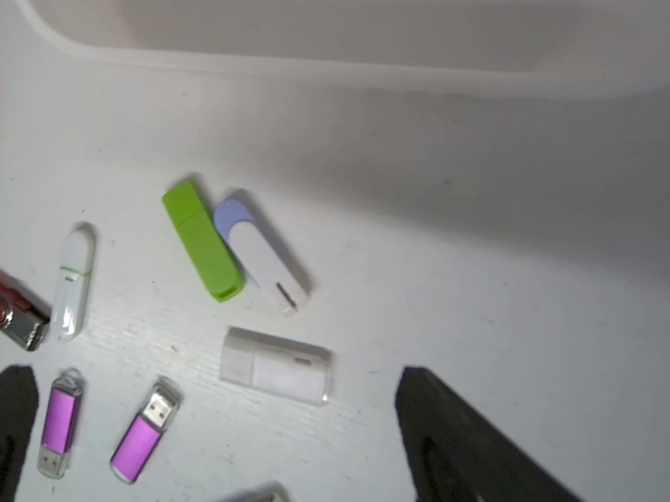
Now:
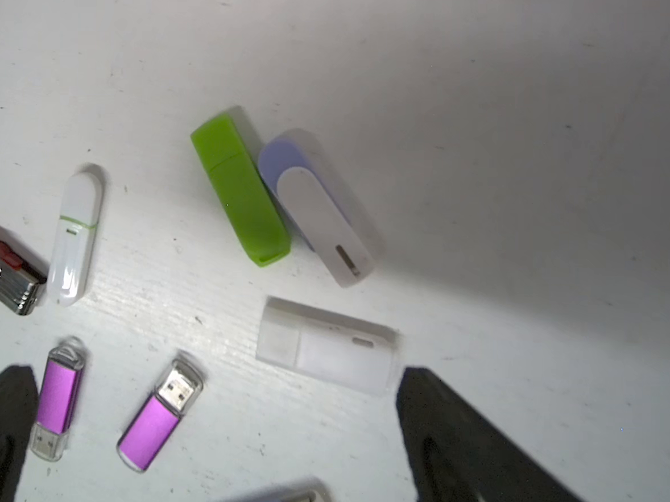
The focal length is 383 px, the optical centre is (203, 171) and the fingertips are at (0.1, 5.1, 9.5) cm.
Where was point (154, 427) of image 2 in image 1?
[140, 443]
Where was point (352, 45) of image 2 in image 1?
[282, 124]
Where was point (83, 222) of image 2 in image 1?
[79, 271]
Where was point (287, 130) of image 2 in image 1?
[236, 191]
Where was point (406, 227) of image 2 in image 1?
[331, 266]
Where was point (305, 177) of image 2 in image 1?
[250, 228]
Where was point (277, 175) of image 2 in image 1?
[229, 228]
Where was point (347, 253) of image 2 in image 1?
[285, 289]
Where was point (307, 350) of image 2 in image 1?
[260, 370]
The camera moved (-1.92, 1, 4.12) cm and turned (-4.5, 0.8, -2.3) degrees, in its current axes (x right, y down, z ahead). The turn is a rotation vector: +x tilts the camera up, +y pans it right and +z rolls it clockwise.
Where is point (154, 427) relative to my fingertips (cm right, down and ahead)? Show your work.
In image 1: (140, 443)
Lens distortion: small, but non-square pixels can throw off triangulation
Depth by eye ≈ 16.6 cm
Right of the camera ≈ -2.1 cm
Down from the camera ≈ 10.4 cm
Offset = (right, down, depth) − fingertips = (-2.1, 10.4, 16.6) − (0.1, 5.1, 9.5) = (-2.2, 5.3, 7.1) cm
Would the fingertips close on that exact spot? no
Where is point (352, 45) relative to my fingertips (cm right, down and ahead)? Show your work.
In image 1: (282, 124)
Lens distortion: small
Corrected for the turn = (282, 124) rotated by (4.5, -0.8, 2.3) degrees = (280, 96)
Parallax in x = 280 − 352 = -72 px
Pixels from centre = 280 − 203 = 77 px
Depth = (focal length × move right − pixels from centre × move ahead) / parallax = (383 × (-1.92) − 77 × 4.12) / (-72) = (-735.36 − 317.24) / (-72) = -1052.6 / (-72) = 14.6 cm
Right of the camera ≈ 5.7 cm
Down from the camera ≈ -4.5 cm
Offset = (right, down, depth) − fingertips = (5.7, -4.5, 14.6) − (0.1, 5.1, 9.5) = (5.6, -9.6, 5.1) cm
Would the fingertips close on that exact spot? no
